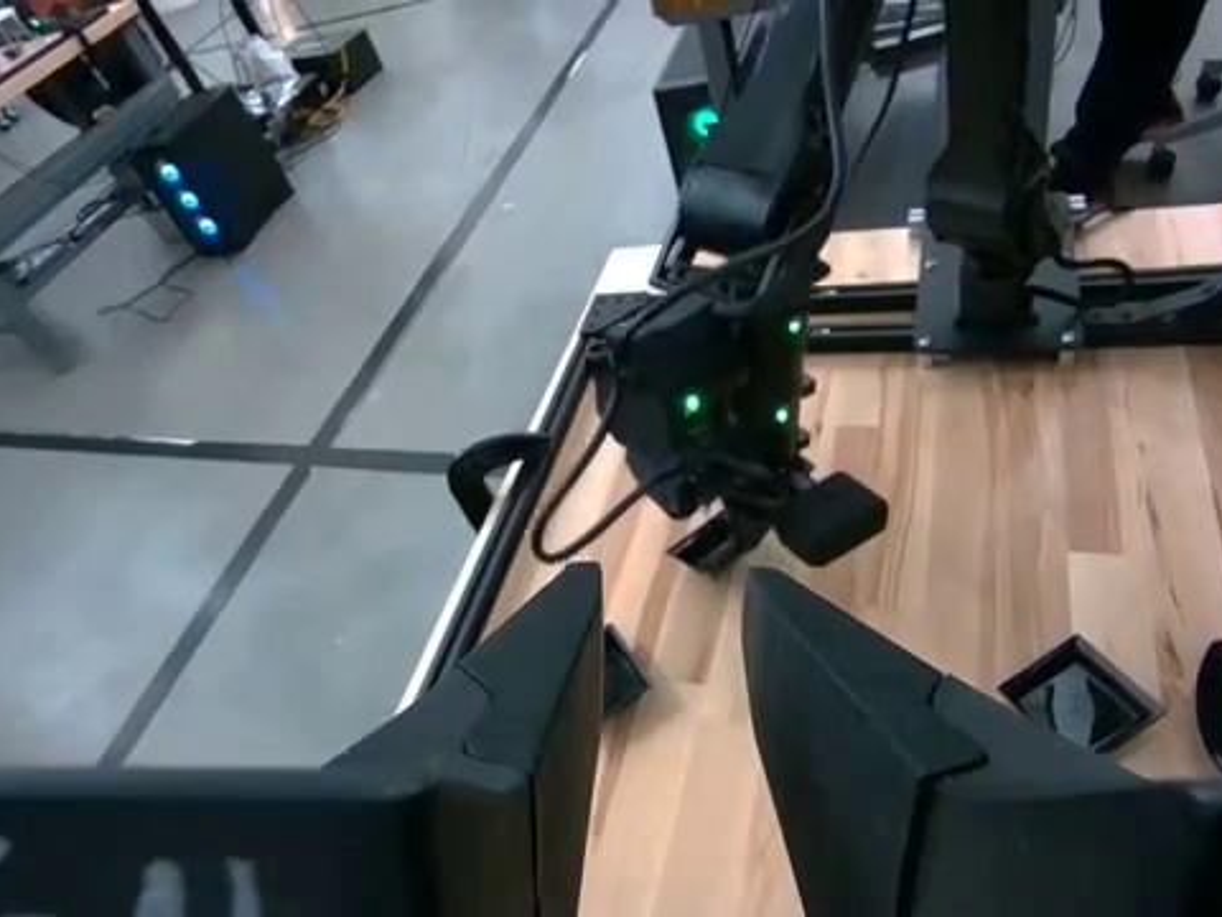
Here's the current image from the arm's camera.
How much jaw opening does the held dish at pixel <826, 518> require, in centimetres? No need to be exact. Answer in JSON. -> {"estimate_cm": 4}
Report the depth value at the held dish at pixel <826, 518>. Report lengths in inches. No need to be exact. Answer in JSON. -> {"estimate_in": 19}
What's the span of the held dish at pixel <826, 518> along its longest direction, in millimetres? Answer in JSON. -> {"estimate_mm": 60}
